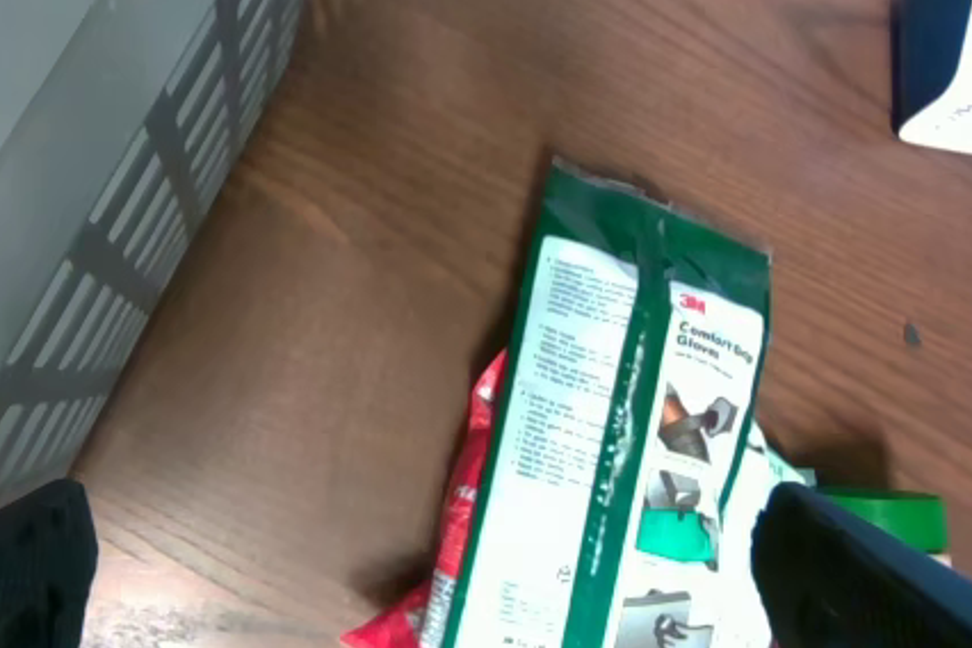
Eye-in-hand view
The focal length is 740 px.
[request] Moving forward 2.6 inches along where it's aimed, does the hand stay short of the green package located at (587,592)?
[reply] yep
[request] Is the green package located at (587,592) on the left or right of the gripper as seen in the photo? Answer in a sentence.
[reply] Aligning the TCP with the green package located at (587,592) requires a shift to the right.
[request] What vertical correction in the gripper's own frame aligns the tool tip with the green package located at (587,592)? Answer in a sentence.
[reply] For the arm to point straight at the green package located at (587,592), its up/down shift in the gripper's own frame is 8.1 inches down.
